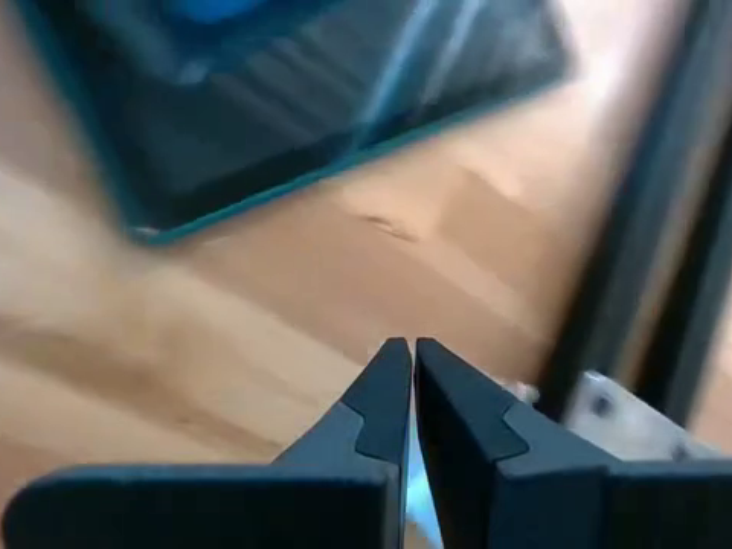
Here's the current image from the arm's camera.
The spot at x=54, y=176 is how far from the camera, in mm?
134
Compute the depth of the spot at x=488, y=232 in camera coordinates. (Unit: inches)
7.7
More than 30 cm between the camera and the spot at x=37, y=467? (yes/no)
no
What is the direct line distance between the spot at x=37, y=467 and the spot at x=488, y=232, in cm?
16.6
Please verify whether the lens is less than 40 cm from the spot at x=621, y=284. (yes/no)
yes
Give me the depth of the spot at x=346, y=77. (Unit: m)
0.166
